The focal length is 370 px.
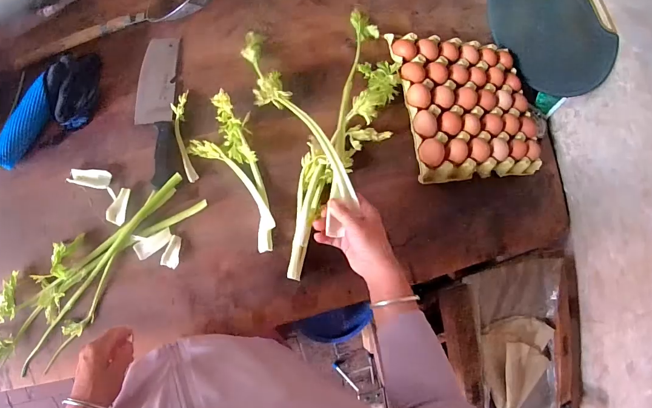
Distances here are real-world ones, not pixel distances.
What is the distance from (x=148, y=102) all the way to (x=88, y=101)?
104 mm

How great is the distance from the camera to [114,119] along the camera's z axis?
535mm

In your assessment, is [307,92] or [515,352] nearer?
[307,92]

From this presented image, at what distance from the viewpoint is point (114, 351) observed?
0.351 meters

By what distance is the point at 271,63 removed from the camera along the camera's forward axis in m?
0.608

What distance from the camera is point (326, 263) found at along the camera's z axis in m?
0.587

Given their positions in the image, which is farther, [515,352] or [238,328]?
[515,352]

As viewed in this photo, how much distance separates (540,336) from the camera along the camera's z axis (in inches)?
28.16

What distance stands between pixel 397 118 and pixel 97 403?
0.615m

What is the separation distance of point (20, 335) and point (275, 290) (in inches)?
17.90

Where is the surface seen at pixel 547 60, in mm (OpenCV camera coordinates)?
(494, -336, 681)

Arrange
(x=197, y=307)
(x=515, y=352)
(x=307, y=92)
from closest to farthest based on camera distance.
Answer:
(x=197, y=307)
(x=307, y=92)
(x=515, y=352)

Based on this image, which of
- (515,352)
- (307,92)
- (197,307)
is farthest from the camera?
(515,352)

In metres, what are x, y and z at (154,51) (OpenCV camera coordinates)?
(-0.287, -0.280, 0.566)

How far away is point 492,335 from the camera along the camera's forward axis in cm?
67.1

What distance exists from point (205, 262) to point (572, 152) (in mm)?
801

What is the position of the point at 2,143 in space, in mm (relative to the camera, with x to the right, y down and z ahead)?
(-516, -128, 433)

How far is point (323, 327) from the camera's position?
110.1cm

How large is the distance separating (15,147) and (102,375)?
0.419 m

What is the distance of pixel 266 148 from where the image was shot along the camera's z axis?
59.8cm

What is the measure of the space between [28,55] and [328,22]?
1.877 ft

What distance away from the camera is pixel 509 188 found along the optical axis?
2.349 feet
